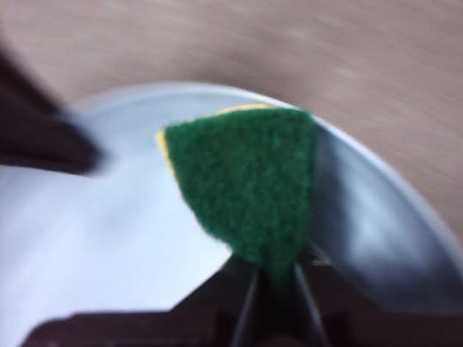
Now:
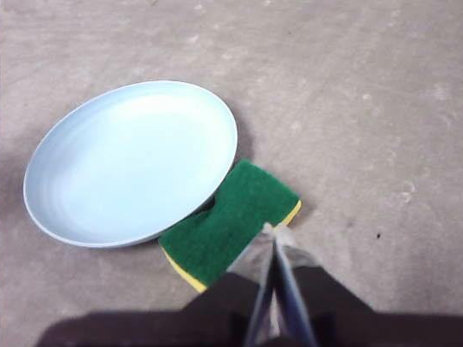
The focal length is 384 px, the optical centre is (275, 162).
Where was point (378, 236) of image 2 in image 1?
out of view
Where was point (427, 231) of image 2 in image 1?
out of view
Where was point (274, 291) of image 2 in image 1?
on the gripper
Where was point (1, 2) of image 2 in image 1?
out of view
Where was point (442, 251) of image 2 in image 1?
out of view
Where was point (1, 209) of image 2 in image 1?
hidden
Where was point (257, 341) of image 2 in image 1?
on the gripper
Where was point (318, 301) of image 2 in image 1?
on the gripper
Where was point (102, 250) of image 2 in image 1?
hidden
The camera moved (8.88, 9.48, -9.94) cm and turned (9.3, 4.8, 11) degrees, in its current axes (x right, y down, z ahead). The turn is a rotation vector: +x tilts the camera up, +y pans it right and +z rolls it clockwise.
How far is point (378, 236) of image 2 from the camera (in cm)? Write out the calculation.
Match in image 1: out of view, so can't triangulate
Depth by eye ≈ 31.0 cm
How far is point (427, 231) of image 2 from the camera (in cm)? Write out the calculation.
Match in image 1: out of view, so can't triangulate
Depth by eye ≈ 30.8 cm
